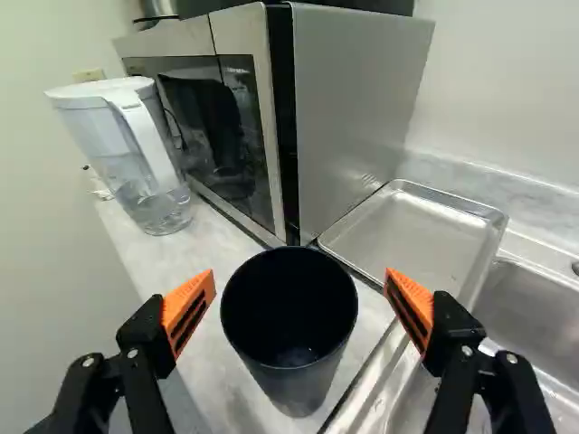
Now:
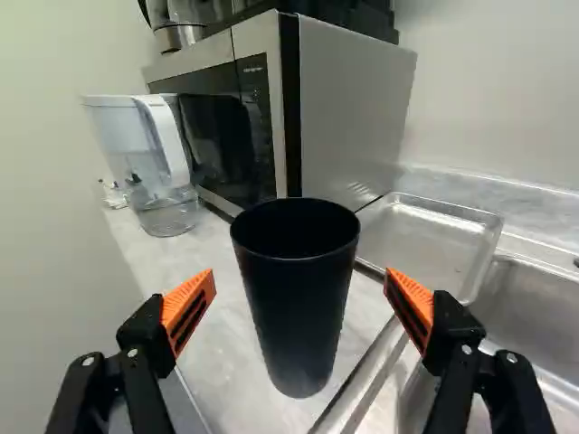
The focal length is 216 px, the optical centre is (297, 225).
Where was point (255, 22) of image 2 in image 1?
[237, 15]
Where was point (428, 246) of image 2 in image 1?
[428, 245]
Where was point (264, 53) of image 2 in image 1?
[250, 55]
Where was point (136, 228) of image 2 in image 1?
[129, 224]
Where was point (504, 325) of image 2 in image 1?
[494, 319]
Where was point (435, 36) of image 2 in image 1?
out of view
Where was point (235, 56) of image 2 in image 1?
[216, 51]
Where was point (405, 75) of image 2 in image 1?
[419, 51]
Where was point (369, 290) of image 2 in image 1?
[368, 301]
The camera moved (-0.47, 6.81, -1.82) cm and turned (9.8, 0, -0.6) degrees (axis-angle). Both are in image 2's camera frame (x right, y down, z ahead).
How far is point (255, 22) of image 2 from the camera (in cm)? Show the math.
Same point in image 1: (237, 15)
Lens distortion: too large to triangulate
Depth: about 22.6 cm
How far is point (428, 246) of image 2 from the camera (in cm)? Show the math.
Same point in image 1: (428, 245)
Lens distortion: small
With the camera's turn undone = (428, 245) rotated by (-9.8, 0, 0.6) degrees = (432, 285)
Disparity in y = 285 - 246 = 39 px
Pixels from centre = 285 - 225 = 60 px
Depth = (focal length * move down - pixels from centre * move ahead) / disparity = (216 * 6.81 - 60 * (-1.82)) / 39 = (1470.96 - (-109.2)) / 39 = 1580.16 / 39 = 40.5 cm
